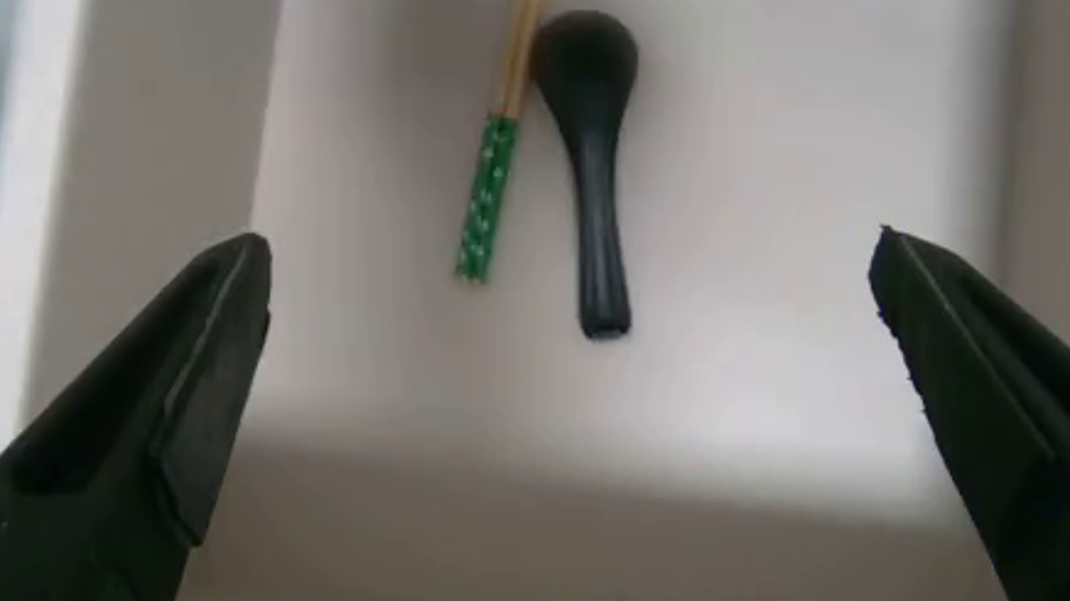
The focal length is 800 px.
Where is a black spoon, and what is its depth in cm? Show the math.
Position in the image: (582, 52)
Endpoints: (585, 13), (585, 332)
Size in pixels = 332 - 13 = 319 px
Actual size: about 13.9 cm
Distance = focal length * actual size / size in pixels = 800 * 13.9 / 319 = 34.9 cm
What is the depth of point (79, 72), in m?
0.227
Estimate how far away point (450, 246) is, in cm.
36.0
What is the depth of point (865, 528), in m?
0.345
